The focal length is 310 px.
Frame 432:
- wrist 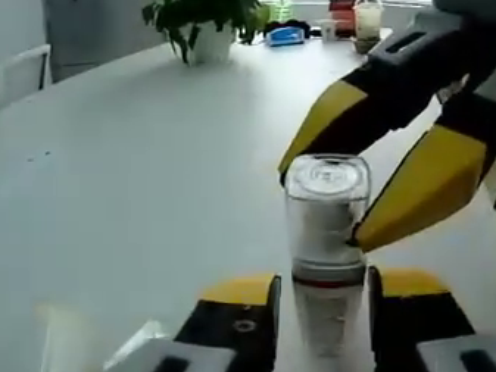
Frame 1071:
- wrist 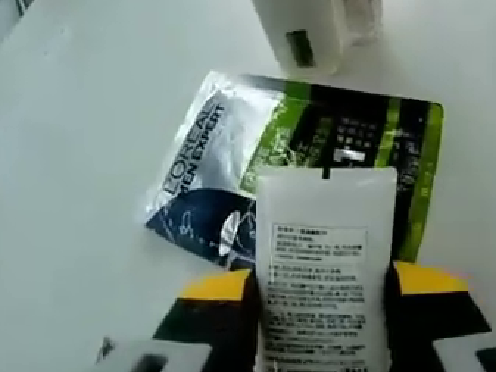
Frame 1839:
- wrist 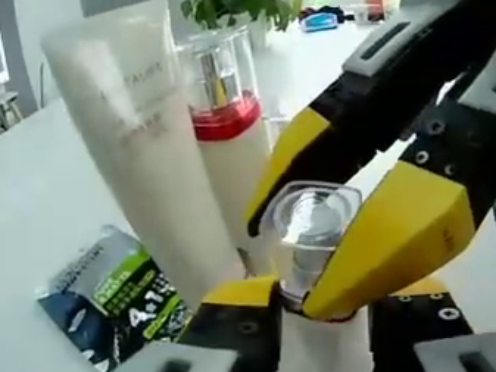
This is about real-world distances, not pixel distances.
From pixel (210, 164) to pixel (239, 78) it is 4.5 cm.
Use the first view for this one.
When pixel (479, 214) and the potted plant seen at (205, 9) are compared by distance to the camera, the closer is pixel (479, 214).
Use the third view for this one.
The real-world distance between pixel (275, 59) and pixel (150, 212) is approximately 73.1 cm.
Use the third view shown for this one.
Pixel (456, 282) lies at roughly 16.9 cm from the camera.
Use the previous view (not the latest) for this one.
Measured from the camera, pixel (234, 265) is 15.9 cm away.
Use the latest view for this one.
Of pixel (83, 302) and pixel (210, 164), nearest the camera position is pixel (210, 164).
